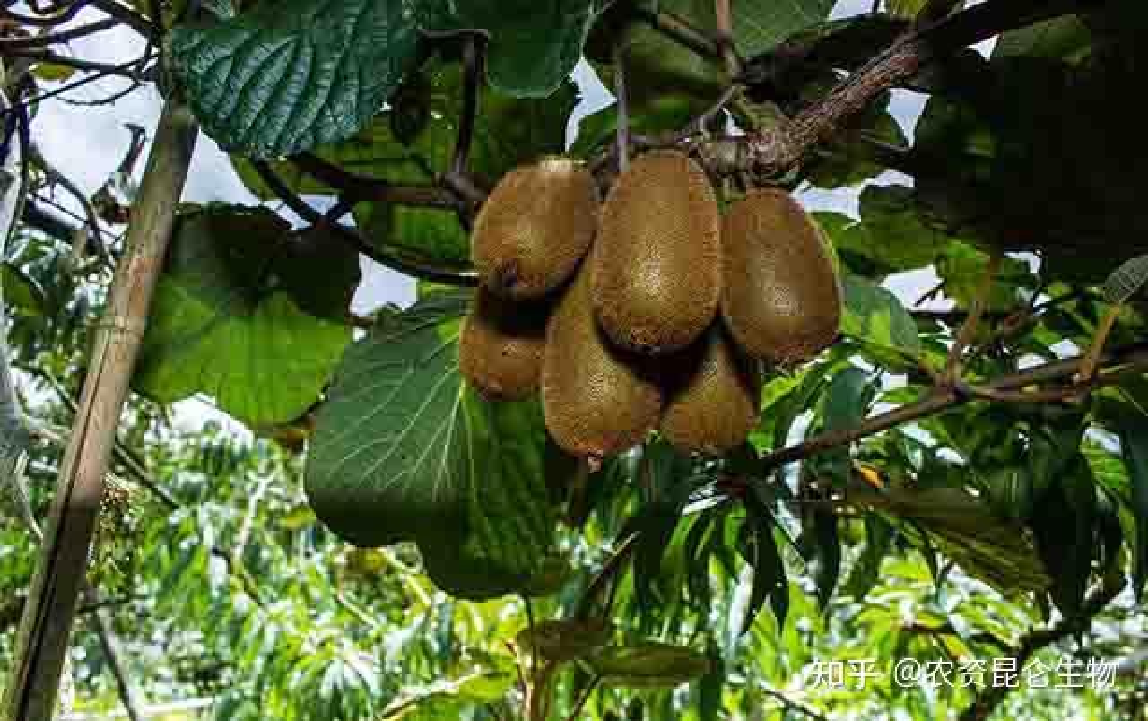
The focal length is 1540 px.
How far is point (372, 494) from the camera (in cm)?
62.5
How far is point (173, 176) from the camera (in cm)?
48.9
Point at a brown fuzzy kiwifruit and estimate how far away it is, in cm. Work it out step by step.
Location: (659, 255)
Opposite edges: (648, 352), (668, 151)
Size in pixels = sqrt((668 - 648)^2 + (352 - 151)^2) = 202 px
Physical size: about 6.0 cm
Distance = focal length * physical size / size in pixels = 1540 * 6.0 / 202 = 45.7 cm
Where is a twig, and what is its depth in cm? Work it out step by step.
Location: (356, 235)
Opposite edges: (252, 165), (472, 286)
Size in pixels = sqrt((472 - 252)^2 + (286 - 165)^2) = 251 px
Physical size: about 9.8 cm
Distance = focal length * physical size / size in pixels = 1540 * 9.8 / 251 = 60.1 cm
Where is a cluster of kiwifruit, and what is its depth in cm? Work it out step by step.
Location: (643, 302)
Opposite edges: (474, 302), (840, 305)
Size in pixels = sqrt((840 - 474)^2 + (305 - 302)^2) = 366 px
Physical size: about 11.3 cm
Distance = focal length * physical size / size in pixels = 1540 * 11.3 / 366 = 47.5 cm
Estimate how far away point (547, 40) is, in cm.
47.2
